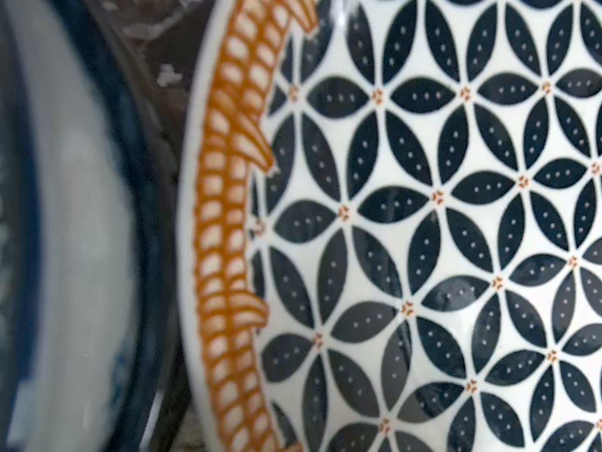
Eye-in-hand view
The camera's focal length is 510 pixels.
Prompt: Camera-to-pixel <409, 163> range? [cm] A rough figure will do.
Response: Approximately 12 cm.

Prompt: How far off is pixel <430, 372> from whoever took this picture? [cm] A rough figure will do.
Response: Depth: 12 cm.

Prompt: Estimate the distance between the camera and pixel <368, 385>. [cm] A rough figure will do.
Response: I'd say 11 cm.

Prompt: How far back from the lens is pixel <211, 311>? [cm] A rough figure will do.
Response: The depth is 9 cm.

Prompt: What's the depth of pixel <544, 189> in this frame? [cm] A rough figure will do.
Response: Its depth is about 13 cm.

Prompt: Where along the depth axis is pixel <511, 18>, counting from the camera? [cm] A rough figure will do.
Response: That's 13 cm.

